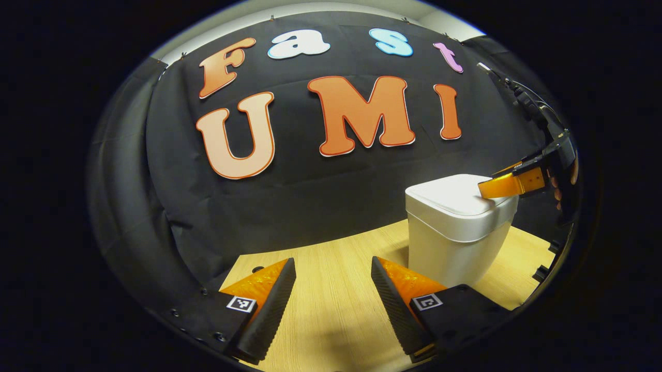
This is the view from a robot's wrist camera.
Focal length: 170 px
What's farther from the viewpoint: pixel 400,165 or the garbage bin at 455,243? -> Pixel 400,165
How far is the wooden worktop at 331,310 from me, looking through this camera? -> Roughly 30.7 cm
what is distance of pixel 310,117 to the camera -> Roughly 48.0 cm
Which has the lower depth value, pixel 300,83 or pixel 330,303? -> Pixel 330,303
